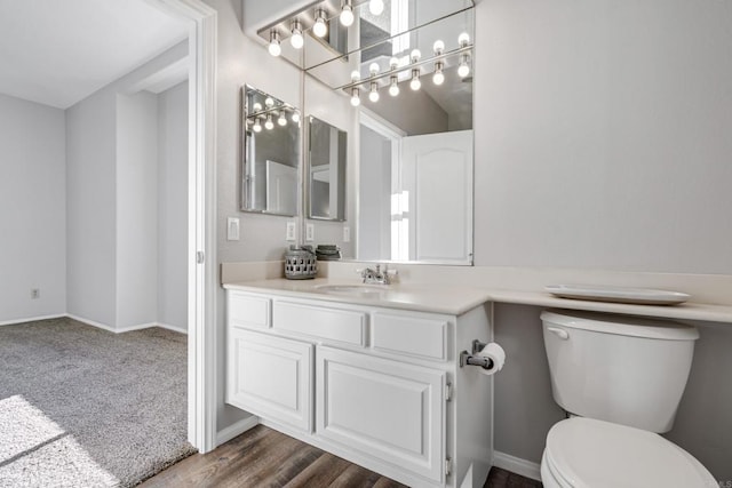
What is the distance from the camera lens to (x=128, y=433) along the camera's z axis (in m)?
1.70

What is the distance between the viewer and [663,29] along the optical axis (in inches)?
48.2

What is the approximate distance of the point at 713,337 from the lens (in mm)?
1155

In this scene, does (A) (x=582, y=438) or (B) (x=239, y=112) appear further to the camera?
(B) (x=239, y=112)

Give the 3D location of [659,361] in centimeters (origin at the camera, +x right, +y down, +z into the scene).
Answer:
(90, 36, 105)

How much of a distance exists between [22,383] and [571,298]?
3.27 metres

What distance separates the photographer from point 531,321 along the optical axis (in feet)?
4.74

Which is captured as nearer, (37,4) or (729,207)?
(729,207)

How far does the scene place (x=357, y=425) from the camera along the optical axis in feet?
4.22

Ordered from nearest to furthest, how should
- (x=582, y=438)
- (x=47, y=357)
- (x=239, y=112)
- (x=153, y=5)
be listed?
(x=582, y=438)
(x=153, y=5)
(x=239, y=112)
(x=47, y=357)

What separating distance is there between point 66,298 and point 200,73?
418cm

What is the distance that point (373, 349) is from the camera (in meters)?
1.25

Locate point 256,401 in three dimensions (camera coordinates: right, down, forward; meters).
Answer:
(-0.50, 0.72, 1.57)

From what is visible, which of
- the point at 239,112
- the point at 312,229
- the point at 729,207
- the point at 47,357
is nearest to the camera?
the point at 729,207

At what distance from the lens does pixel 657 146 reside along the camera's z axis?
1.23m

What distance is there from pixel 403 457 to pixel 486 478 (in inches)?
20.4

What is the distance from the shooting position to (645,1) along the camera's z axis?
1252 millimetres

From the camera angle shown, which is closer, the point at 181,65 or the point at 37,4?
the point at 37,4

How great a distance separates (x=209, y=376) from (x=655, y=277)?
189 cm

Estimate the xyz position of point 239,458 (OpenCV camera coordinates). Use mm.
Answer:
(-572, 972, 1558)

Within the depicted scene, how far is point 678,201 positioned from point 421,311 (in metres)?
0.99

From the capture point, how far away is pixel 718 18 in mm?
1148

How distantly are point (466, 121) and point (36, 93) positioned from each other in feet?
15.5
